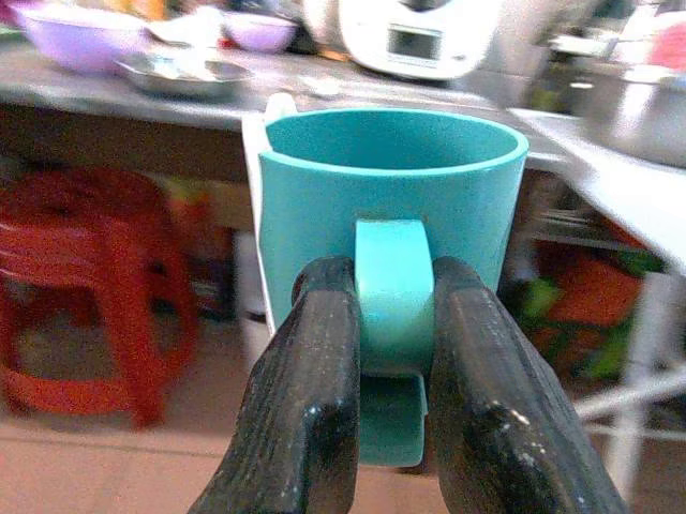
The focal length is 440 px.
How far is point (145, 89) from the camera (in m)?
0.52
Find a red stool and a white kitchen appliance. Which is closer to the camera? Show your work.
Red stool: pixel (81, 230), depth ≈ 76.7 cm
White kitchen appliance: pixel (436, 40), depth ≈ 84.8 cm
Compare the depths: 76.7 < 84.8
Answer: red stool
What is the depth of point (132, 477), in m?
0.84
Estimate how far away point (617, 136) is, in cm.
61.3
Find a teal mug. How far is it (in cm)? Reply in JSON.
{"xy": [397, 190], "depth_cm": 8.8}
